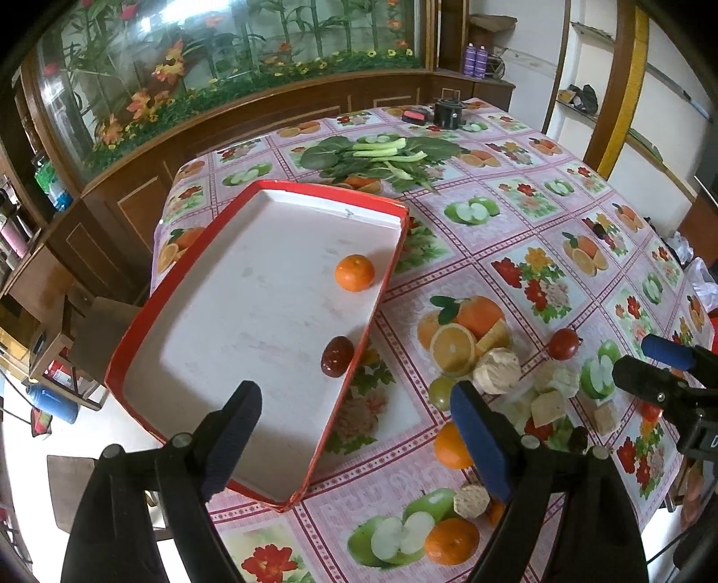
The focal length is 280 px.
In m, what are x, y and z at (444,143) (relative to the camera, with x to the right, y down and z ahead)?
(0.158, -0.292, 0.406)

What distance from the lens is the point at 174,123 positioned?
2.376 ft

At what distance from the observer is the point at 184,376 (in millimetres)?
198

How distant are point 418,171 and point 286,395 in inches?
13.24

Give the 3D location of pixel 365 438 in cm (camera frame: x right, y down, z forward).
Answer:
(0.8, 9.4, 18.4)

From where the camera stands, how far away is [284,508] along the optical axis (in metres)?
0.126

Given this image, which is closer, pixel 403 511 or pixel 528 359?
pixel 403 511

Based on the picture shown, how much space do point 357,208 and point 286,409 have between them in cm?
22.4

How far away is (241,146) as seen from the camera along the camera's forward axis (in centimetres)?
43.7

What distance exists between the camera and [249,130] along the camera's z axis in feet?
3.012

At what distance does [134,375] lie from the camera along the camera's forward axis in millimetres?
190

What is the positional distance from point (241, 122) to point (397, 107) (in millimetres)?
731

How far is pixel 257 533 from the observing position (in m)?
0.138

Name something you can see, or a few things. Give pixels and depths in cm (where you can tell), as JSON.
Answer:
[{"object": "tomato", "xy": [563, 343], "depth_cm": 18.8}, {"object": "red-rimmed white tray", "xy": [383, 276]}, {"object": "dark red date", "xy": [337, 357], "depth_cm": 19.4}, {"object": "green grape", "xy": [440, 390], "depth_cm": 18.4}]

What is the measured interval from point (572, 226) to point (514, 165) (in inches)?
6.56

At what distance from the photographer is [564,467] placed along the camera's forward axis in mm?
55

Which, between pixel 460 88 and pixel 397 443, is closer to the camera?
pixel 397 443

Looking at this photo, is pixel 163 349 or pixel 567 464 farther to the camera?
pixel 163 349
